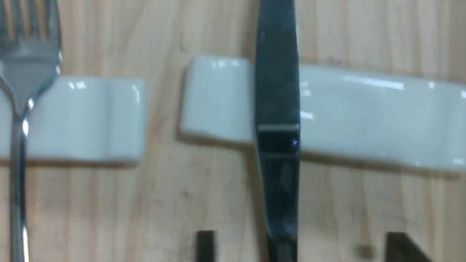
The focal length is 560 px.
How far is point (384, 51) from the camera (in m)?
0.231
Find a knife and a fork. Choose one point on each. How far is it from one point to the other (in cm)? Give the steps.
Knife: pixel (277, 109), depth ≈ 22.3 cm
Fork: pixel (21, 72), depth ≈ 23.1 cm
Offset across the image ≈ 10.5 cm
Depth offset = 23.1 − 22.3 = 0.8 cm
Straight-line distance = √(offset across the image² + depth offset²) = √(10.5² + 0.8²) = 10.5 cm
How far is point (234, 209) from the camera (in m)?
0.232
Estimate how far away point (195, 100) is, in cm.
23.0
